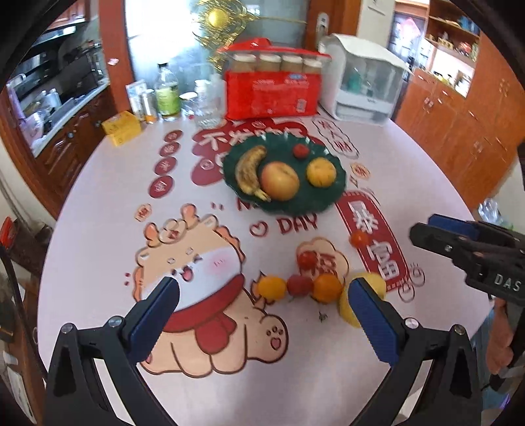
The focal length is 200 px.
From the camera's view, does the dark green plate @ <328, 203> sit to the right or to the left of the banana?
=> right
Does the apple measure wider than 3 cm? Return a boolean.
=> True
To end up at the yellow box @ <121, 128>, should the dark green plate @ <328, 203> be nudged left or right?
=> left
The apple stays put; to reach it, must the white dispenser box @ <364, 85> move farther from the camera or closer to it?
=> closer
right or left: where does the yellow box @ <121, 128> have to go to get to the yellow citrus?
=> right
For the apple, the stationary target, which direction must the yellow box @ <121, 128> be moved horizontally in the image?
=> right
With respect to the yellow citrus, does the white dispenser box @ <364, 85> appear down or up in the frame?
=> up
Is the white dispenser box @ <364, 85> down or up from the dark green plate @ <328, 203>, going by the image?
=> up
